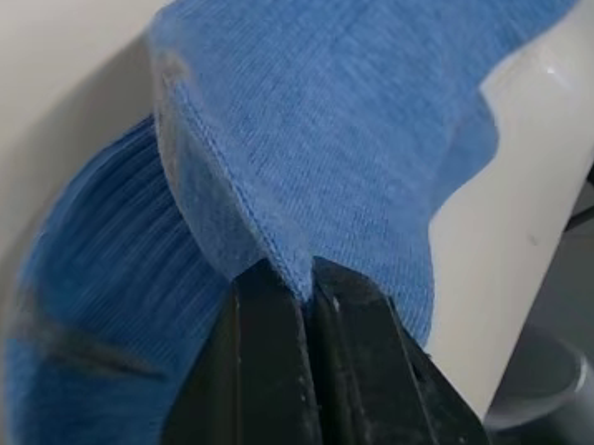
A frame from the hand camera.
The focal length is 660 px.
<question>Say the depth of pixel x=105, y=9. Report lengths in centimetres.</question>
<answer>16.0 cm</answer>
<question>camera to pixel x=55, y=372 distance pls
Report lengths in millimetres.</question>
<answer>113 mm</answer>
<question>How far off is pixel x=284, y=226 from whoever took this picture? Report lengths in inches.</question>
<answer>3.4 in</answer>
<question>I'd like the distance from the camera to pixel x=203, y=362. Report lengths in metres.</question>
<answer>0.070 m</answer>
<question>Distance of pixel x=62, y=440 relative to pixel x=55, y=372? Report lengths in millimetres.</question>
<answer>12 mm</answer>
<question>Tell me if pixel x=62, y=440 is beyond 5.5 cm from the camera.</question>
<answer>yes</answer>
